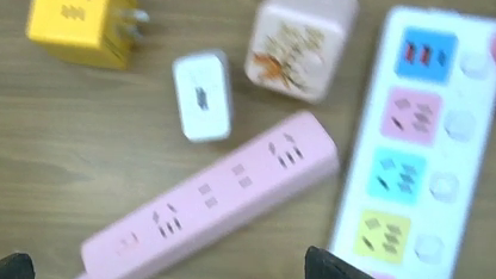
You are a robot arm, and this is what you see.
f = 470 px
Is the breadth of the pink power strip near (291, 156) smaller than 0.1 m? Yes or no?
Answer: Yes
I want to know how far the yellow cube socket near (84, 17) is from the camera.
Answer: 0.333 m
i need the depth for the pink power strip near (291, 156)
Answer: 0.323 m
